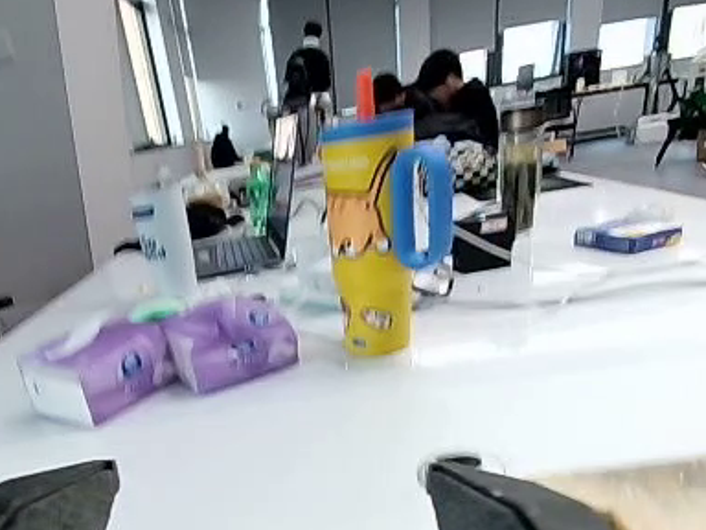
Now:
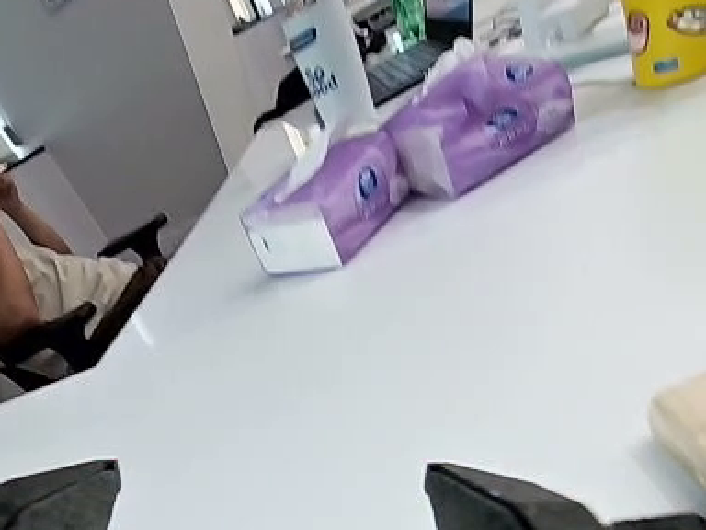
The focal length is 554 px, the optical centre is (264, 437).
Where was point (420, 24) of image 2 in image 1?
[264, 219]
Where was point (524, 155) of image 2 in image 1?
[257, 376]
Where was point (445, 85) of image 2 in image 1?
[206, 309]
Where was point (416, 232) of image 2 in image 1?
[163, 415]
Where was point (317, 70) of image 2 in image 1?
[150, 239]
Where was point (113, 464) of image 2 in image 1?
on the gripper
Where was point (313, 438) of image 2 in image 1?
out of view
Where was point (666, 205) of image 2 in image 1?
[299, 459]
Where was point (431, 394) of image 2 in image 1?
out of view
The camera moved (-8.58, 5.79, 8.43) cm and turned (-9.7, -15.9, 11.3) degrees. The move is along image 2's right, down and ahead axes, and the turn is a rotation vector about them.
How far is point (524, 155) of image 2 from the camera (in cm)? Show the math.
Same point in image 1: (257, 376)
Lens distortion: small
Corrected for the turn = (257, 376) rotated by (9.7, 15.9, -11.3) degrees = (393, 262)
Parallax in x = 393 - 524 = -131 px
Pixels from centre = 393 - 264 = 129 px
Depth = (focal length * move right - pixels from centre * move ahead) / parallax = (554 * (-8.58) - 129 * 8.43) / (-131) = (-4753.32 - 1087.47) / (-131) = -5840.79 / (-131) = 44.6 cm
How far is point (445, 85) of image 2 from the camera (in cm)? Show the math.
Same point in image 1: (206, 309)
Lens distortion: small
Corrected for the turn = (206, 309) rotated by (9.7, 15.9, -11.3) degrees = (326, 204)
Parallax in x = 326 - 445 = -119 px
Pixels from centre = 326 - 264 = 62 px
Depth = (focal length * move right - pixels from centre * move ahead) / parallax = (554 * (-8.58) - 62 * 8.43) / (-119) = (-4753.32 - 522.66) / (-119) = -5275.98 / (-119) = 44.3 cm
